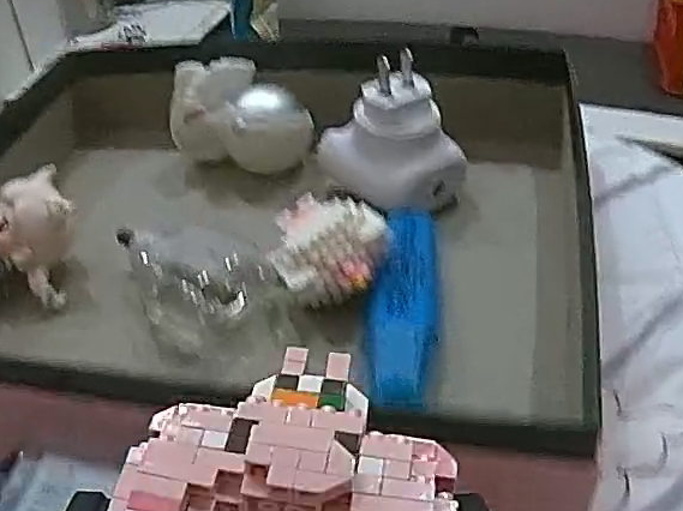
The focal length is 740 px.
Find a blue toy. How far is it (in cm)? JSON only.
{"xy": [408, 304], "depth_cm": 26.3}
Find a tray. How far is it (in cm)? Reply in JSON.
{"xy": [107, 395], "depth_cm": 20.9}
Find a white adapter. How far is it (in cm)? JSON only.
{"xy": [396, 148], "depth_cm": 30.2}
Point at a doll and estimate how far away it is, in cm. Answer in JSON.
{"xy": [0, 250], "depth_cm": 30.3}
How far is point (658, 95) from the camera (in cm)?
98.5
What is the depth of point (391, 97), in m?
0.30
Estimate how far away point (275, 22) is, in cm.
115.3
